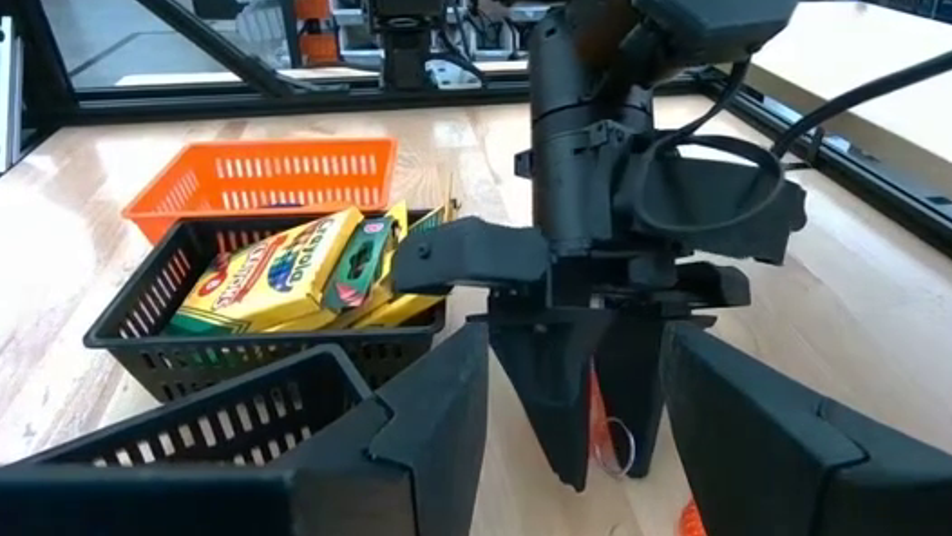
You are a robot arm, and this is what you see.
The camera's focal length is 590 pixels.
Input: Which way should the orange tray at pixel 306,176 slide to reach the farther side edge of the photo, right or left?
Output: Right
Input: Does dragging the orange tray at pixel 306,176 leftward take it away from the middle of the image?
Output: Yes
